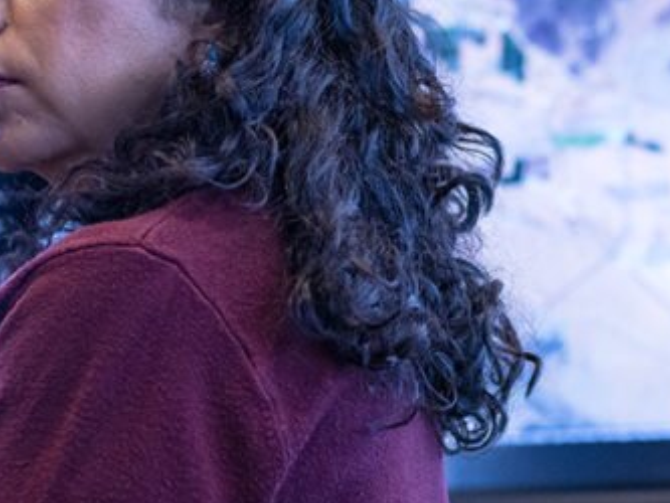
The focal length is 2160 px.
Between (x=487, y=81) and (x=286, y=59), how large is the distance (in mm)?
2018

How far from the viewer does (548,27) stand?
3.39 meters

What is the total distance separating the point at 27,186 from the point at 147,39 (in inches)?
13.5

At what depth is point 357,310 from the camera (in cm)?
121

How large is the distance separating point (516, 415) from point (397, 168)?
6.37 ft

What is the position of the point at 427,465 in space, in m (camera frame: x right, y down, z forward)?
(0.06, 0.13, 1.35)

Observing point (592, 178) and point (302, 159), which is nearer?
point (302, 159)

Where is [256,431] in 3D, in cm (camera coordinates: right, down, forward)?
(-4, 9, 114)

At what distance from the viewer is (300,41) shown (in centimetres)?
148

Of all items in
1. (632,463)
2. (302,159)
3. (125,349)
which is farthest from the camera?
(632,463)

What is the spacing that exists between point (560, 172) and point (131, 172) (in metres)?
2.05

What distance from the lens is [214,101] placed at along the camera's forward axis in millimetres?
1389

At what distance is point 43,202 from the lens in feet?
4.89

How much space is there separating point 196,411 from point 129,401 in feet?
0.12

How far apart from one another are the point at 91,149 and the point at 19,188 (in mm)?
305

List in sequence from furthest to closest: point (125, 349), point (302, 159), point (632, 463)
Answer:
point (632, 463), point (302, 159), point (125, 349)

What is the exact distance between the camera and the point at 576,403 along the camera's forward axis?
3.30 metres

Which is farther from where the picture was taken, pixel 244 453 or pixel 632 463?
pixel 632 463

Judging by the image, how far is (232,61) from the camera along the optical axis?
4.68ft

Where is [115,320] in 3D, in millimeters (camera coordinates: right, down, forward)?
(-114, 36, 1122)

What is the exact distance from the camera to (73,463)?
1094mm

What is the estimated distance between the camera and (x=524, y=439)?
11.0 feet

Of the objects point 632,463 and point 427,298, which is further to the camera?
point 632,463
